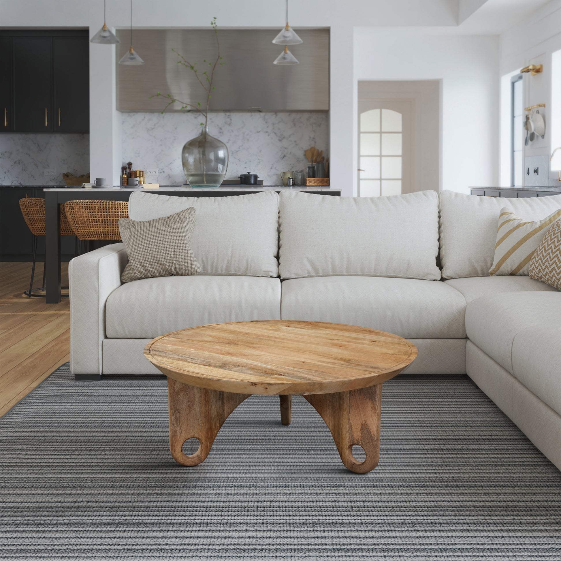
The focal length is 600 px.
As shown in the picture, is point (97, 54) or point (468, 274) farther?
point (97, 54)

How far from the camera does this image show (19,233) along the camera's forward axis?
725cm

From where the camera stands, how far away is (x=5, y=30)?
689 centimetres

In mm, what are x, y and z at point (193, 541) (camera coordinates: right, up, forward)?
(-218, -650, 1489)

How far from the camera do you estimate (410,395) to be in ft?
8.45

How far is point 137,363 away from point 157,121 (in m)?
4.97

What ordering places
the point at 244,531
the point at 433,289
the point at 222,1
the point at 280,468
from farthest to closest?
the point at 222,1
the point at 433,289
the point at 280,468
the point at 244,531

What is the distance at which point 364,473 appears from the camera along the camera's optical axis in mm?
1839

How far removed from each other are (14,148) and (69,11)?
1982mm

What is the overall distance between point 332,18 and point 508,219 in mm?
4284

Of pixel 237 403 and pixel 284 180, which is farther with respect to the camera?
pixel 284 180

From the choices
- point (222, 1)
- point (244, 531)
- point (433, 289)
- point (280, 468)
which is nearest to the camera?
point (244, 531)

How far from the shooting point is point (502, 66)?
277 inches

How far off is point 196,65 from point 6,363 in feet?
15.0

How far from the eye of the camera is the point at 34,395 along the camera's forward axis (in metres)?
2.59

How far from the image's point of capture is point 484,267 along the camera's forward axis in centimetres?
320

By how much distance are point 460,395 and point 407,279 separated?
751 millimetres

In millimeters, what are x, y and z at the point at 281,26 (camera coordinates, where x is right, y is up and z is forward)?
(8, 2765, 6496)

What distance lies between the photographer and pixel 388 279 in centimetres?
304

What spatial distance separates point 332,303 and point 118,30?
17.1ft

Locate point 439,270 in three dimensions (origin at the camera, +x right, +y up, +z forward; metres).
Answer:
(0.86, 0.05, 3.23)

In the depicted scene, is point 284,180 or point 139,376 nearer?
point 139,376

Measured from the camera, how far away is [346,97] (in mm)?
6559
